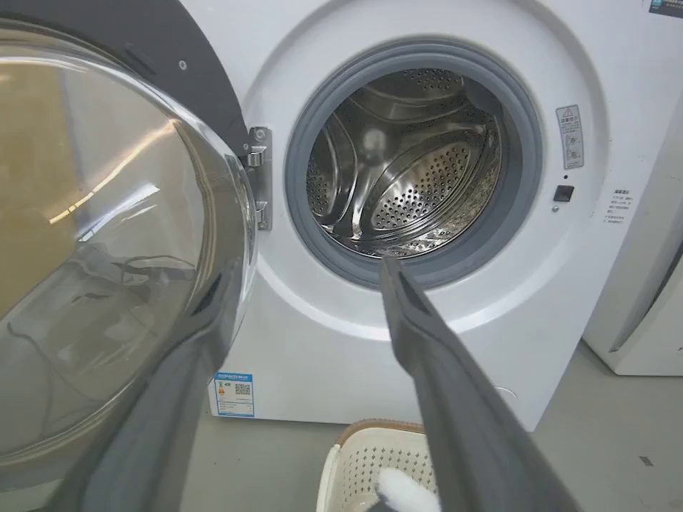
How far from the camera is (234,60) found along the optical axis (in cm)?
38.3

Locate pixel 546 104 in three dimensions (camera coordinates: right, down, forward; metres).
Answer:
(0.248, -0.185, 0.431)

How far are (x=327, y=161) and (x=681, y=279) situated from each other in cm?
76.9

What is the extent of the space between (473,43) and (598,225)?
11.52 inches

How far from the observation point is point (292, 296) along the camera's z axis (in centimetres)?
53.6

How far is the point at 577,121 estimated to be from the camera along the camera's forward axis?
0.440 m

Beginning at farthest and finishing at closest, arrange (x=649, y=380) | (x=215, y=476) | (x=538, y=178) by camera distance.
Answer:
(x=649, y=380)
(x=215, y=476)
(x=538, y=178)

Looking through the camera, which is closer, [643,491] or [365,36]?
[365,36]

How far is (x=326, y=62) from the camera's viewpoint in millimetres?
404

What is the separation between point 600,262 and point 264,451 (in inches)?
24.40

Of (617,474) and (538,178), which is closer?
(538,178)

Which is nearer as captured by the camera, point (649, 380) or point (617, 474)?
point (617, 474)

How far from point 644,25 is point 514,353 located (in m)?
0.461

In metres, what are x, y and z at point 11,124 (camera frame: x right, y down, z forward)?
(-0.191, -0.076, 0.181)

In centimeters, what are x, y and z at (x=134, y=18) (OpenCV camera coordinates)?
(-15.3, -17.5, 23.6)

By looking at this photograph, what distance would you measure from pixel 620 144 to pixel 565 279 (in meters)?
0.192

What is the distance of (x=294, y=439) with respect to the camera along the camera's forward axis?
646mm

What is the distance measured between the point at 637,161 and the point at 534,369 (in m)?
0.346

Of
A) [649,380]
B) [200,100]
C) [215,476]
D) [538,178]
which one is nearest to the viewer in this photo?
[200,100]

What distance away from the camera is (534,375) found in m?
0.606

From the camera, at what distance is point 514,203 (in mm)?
488

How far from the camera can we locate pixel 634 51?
0.391m

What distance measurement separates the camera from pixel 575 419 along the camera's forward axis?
2.435ft
